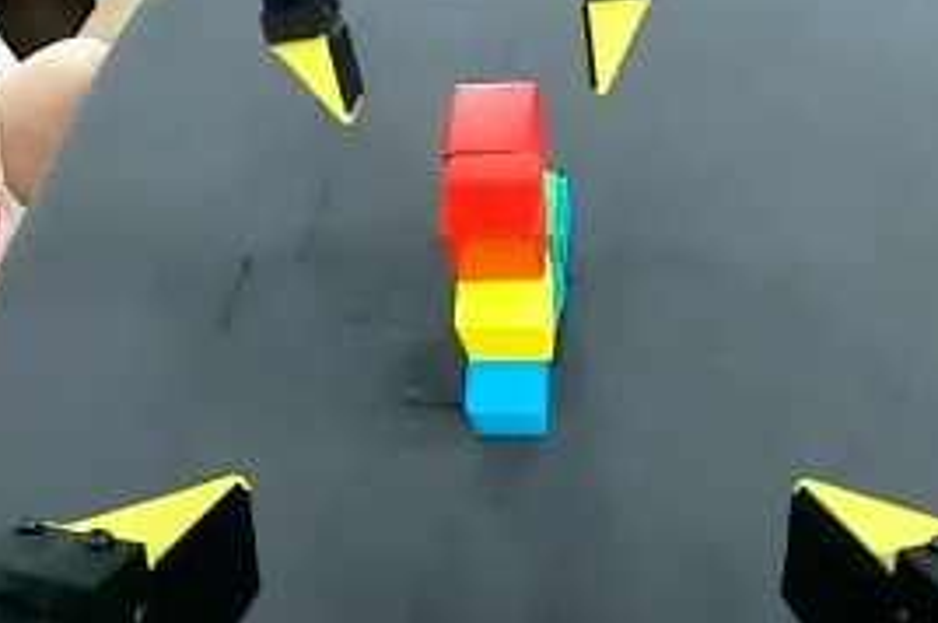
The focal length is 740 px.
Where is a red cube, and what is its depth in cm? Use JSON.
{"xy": [495, 190], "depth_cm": 22.9}
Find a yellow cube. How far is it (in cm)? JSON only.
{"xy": [502, 320], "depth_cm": 23.7}
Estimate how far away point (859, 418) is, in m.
0.29
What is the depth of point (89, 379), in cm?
33.4
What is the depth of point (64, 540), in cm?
7.0
